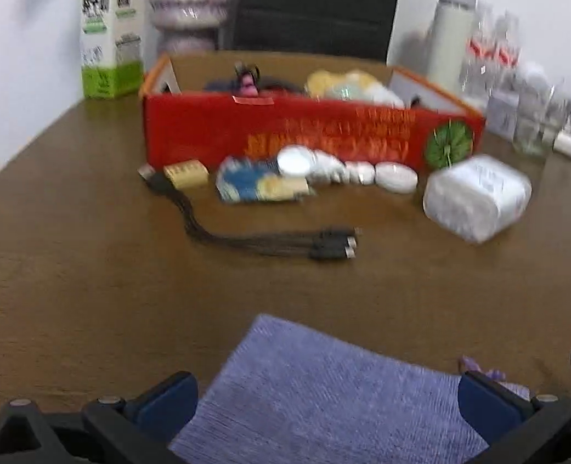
**Question:** Guess how far pixel [9, 198] is from the lens. In centimeters, please.
**Answer:** approximately 30.2 centimeters

**Question:** Guess how far pixel [274, 339] is from the lens. In centimeters, please.
**Answer:** approximately 19.7 centimeters

**Question:** Guess how far pixel [40, 237] is from the lens. In centimeters, please.
**Answer:** approximately 25.8 centimeters

**Question:** Guess how far pixel [225, 68] is from the lens. In centimeters, please.
**Answer:** approximately 50.9 centimeters

